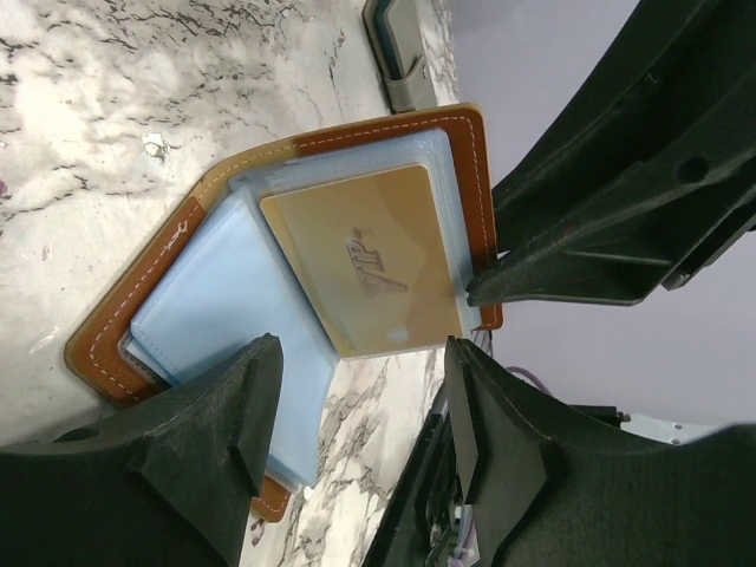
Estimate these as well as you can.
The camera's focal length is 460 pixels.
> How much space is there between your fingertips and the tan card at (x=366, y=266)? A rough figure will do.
approx 3 cm
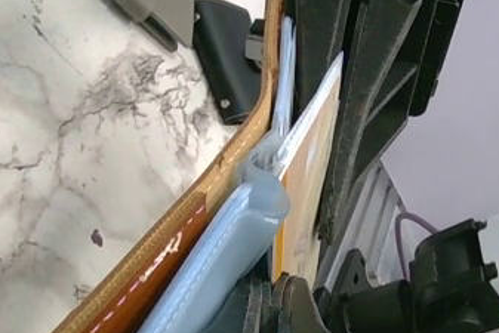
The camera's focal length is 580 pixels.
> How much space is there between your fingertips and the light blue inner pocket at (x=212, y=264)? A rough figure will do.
approx 5 cm
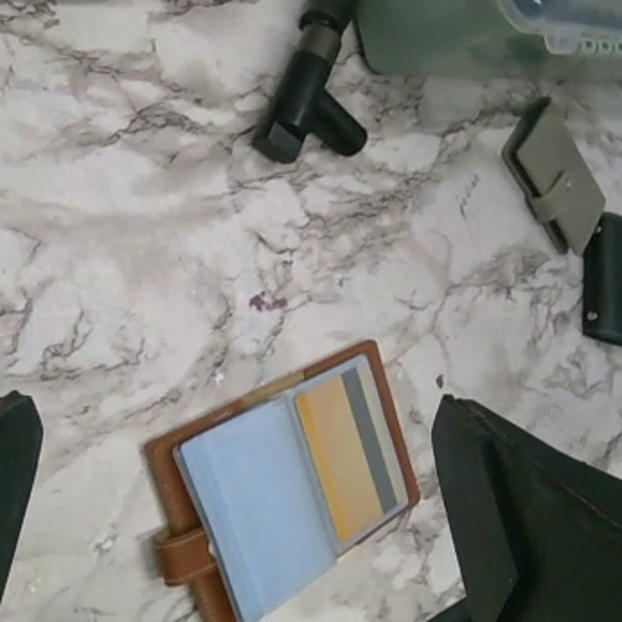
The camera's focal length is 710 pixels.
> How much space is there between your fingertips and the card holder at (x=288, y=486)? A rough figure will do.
approx 22 cm
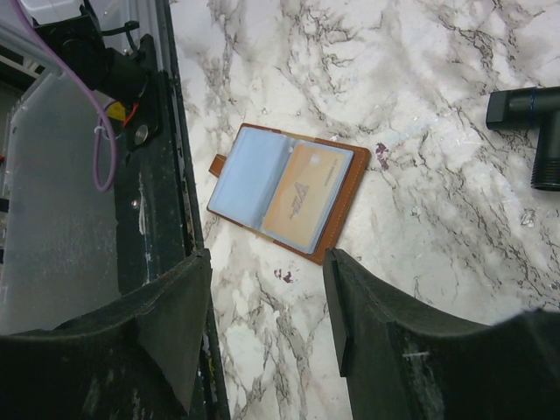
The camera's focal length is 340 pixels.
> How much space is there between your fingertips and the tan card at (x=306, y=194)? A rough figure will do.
approx 16 cm
